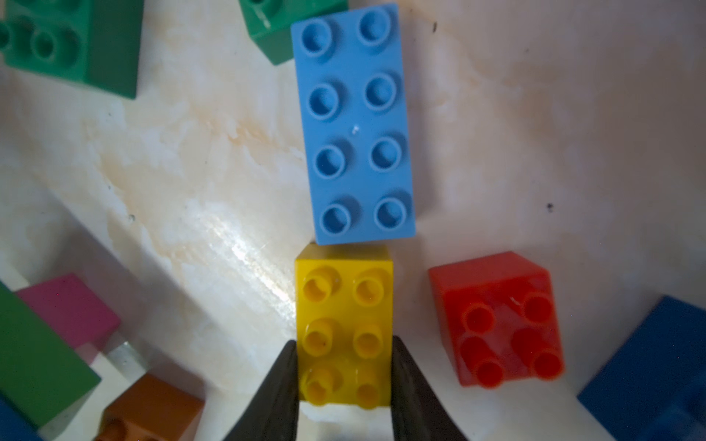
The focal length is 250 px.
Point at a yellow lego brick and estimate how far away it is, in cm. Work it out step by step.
Position in the image: (344, 274)
Edge pixels: (296, 325), (391, 326)
Size in the image = sqrt((391 - 296)^2 + (326 - 325)^2) = 95 px
Physical size: about 3.2 cm
Distance = focal length * physical size / size in the image = 250 * 3.2 / 95 = 8.4 cm
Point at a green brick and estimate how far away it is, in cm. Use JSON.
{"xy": [74, 40], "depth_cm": 8.2}
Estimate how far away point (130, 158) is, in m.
0.105
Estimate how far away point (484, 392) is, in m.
0.100
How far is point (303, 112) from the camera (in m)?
0.078
